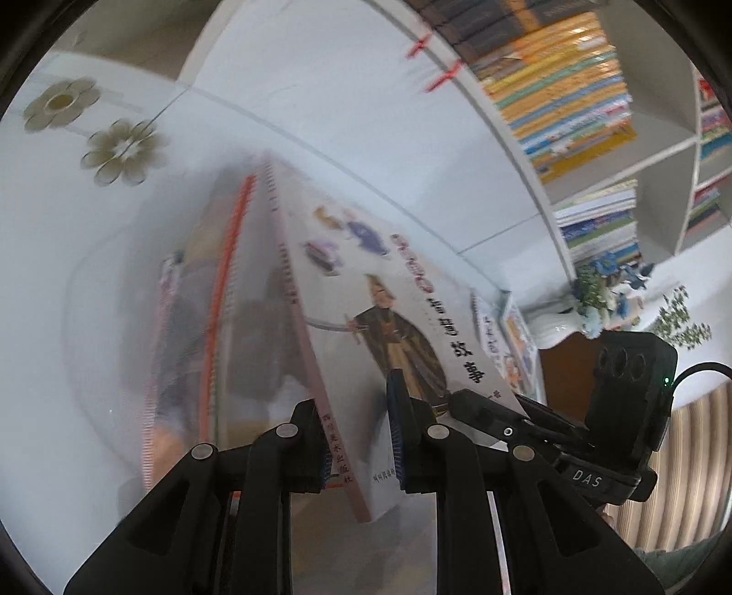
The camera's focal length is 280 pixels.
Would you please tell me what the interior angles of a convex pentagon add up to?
540 degrees

The thin picture book seen at (366, 298) — depth? Measure in cm.
16.4

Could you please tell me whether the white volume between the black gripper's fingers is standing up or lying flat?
It is standing up on its edge.

distance camera the point at (282, 145)
Measure in cm.
24.7

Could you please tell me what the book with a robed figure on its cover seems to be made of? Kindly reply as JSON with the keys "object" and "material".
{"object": "book with a robed figure on its cover", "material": "paper"}

depth from camera for the point at (451, 436)
Measure in cm.
7.5

what depth is the point at (214, 129) at
Measure in cm.
19.0

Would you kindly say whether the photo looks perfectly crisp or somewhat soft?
The photo looks somewhat soft, with fine details a little blurred.

